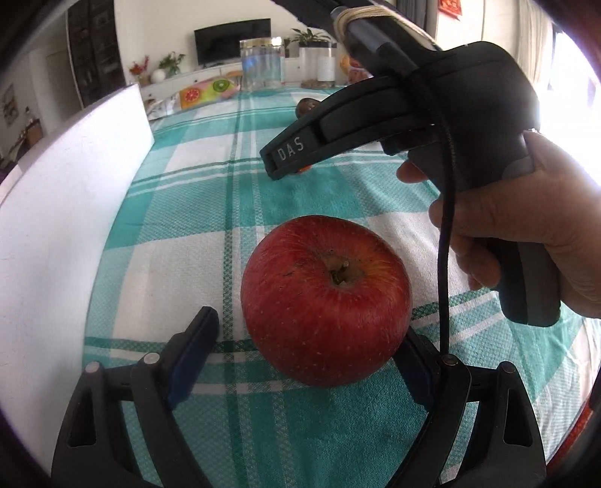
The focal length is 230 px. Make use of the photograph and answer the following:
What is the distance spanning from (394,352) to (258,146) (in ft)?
0.754

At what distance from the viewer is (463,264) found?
9.2 cm

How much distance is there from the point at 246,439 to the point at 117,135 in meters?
0.275

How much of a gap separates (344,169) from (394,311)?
0.157 metres

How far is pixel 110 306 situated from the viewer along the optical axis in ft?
0.373

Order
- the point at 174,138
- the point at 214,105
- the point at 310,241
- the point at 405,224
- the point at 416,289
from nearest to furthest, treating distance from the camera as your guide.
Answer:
the point at 310,241, the point at 416,289, the point at 405,224, the point at 174,138, the point at 214,105

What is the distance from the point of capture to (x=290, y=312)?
6.9cm

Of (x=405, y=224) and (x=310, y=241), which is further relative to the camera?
(x=405, y=224)

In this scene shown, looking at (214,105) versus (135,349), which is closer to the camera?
(135,349)

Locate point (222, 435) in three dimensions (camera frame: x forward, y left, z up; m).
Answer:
(0.077, 0.034, -0.086)

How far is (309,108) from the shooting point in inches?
10.05

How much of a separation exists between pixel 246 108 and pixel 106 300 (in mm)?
342

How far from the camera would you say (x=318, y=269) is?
78mm

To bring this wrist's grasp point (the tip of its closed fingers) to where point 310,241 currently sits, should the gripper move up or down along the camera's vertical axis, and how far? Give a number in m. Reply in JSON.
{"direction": "up", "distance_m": 0.037}

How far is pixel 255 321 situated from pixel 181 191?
161 millimetres

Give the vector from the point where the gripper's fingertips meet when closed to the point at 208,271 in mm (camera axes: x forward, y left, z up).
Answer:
(3, 54, 21)

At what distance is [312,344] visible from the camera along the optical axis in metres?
0.067

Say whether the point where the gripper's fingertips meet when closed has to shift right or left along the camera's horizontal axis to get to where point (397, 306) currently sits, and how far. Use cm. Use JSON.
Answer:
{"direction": "right", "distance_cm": 3.5}

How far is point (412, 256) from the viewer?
139 millimetres

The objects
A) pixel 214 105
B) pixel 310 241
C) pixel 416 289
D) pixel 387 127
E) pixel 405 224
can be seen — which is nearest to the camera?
pixel 387 127

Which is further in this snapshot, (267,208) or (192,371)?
(267,208)

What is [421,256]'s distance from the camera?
13.8 cm

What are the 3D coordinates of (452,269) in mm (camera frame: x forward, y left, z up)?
(131, -104, -14)

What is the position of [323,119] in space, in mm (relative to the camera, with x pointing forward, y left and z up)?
(68, -8, 42)

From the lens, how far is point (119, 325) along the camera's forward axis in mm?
107

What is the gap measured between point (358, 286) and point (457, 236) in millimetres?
54

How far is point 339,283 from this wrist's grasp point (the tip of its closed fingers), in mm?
57
